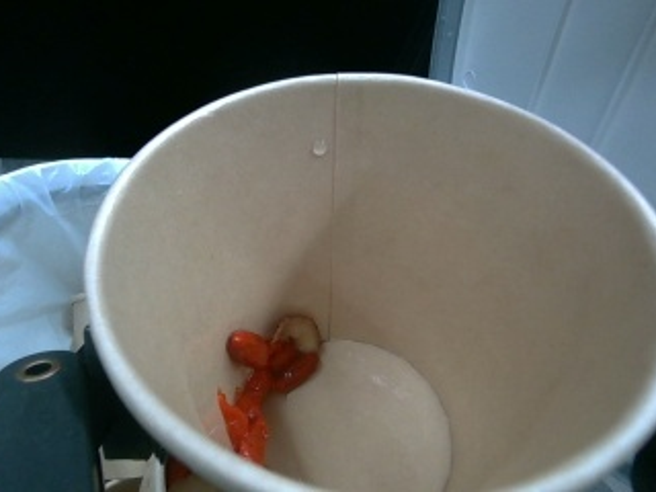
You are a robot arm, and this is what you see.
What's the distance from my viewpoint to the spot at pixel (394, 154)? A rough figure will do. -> Approx. 11 cm.
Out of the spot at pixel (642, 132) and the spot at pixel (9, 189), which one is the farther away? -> The spot at pixel (9, 189).
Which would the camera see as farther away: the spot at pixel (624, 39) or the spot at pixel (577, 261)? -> The spot at pixel (624, 39).
